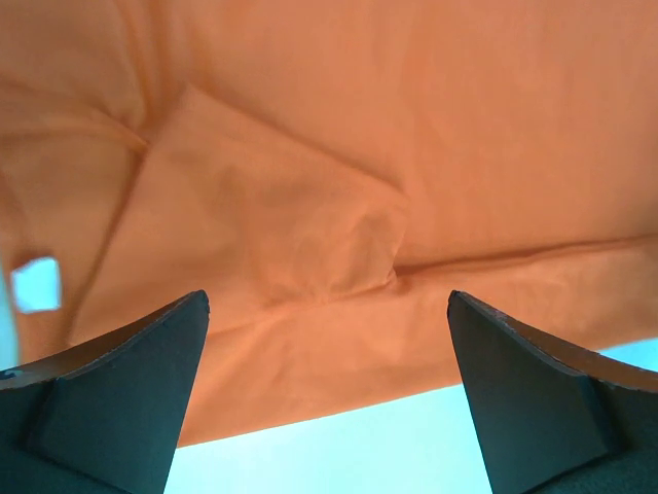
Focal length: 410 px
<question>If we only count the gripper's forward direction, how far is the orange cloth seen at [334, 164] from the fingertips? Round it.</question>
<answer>Around 4 inches to go.</answer>
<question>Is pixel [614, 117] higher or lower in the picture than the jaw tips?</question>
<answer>Pixel [614, 117] is higher in the picture.</answer>
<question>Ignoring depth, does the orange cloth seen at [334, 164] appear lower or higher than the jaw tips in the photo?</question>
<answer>The orange cloth seen at [334, 164] is higher in the photo.</answer>
